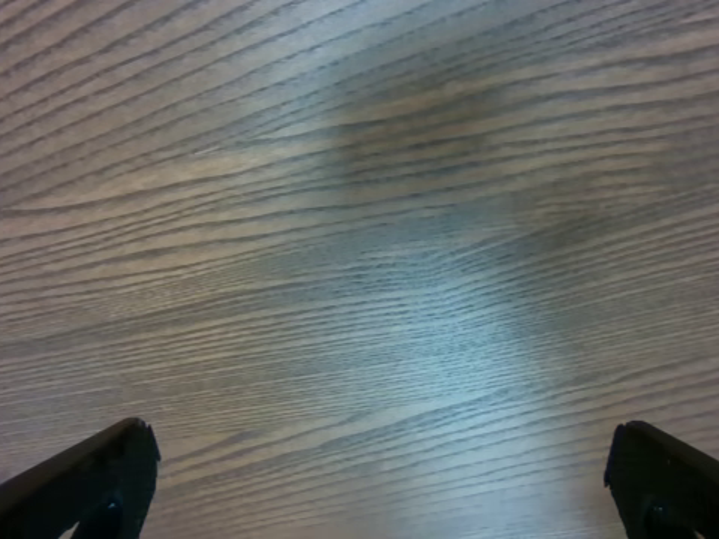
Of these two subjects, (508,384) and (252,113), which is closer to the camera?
(252,113)

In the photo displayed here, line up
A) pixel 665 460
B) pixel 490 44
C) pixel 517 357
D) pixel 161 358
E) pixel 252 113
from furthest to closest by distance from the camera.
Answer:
1. pixel 161 358
2. pixel 517 357
3. pixel 252 113
4. pixel 490 44
5. pixel 665 460

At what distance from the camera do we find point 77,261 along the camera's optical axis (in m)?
0.261

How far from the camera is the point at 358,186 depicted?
0.742 ft

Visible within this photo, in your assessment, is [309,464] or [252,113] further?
[309,464]

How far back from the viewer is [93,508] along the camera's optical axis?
0.257 ft

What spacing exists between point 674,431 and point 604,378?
0.058 metres

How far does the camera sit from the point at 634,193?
212 mm

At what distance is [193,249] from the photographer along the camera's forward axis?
9.85 inches

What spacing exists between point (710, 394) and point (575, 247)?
12.0 centimetres

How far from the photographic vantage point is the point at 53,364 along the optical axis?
11.57 inches

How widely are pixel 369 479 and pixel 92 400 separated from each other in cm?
17.7

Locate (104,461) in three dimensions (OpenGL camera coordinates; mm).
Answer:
(-41, -31, -80)

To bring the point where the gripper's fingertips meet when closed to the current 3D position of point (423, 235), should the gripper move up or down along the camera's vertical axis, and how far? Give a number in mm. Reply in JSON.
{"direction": "up", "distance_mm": 51}

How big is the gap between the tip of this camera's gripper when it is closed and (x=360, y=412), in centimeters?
19.5

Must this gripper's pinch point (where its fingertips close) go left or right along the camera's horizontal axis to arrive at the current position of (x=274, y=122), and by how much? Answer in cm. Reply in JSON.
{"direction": "left", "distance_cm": 4.2}

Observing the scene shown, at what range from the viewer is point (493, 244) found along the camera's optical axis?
230 millimetres

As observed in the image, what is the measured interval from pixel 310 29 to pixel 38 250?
18.4cm

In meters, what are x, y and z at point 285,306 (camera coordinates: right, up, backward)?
(-0.039, -0.019, -0.259)

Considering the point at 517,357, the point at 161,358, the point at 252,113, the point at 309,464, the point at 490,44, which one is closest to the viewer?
the point at 490,44

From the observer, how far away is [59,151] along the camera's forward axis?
236 mm

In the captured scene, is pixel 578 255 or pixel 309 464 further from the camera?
pixel 309 464

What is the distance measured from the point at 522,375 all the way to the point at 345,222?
0.127 m

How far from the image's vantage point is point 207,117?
0.221 metres

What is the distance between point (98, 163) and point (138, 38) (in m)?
0.063

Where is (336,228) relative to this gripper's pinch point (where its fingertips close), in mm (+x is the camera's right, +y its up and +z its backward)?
(-15, 54, -142)

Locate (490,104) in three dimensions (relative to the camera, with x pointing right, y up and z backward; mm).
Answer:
(56, 71, -204)
